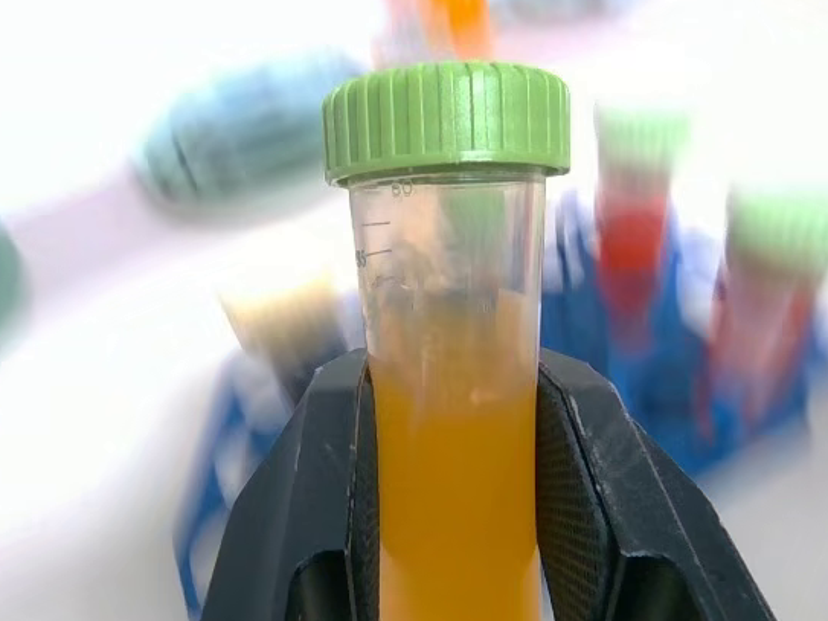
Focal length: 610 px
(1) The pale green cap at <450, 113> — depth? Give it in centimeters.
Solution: 7 cm.
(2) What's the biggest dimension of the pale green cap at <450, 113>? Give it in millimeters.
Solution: 31 mm.
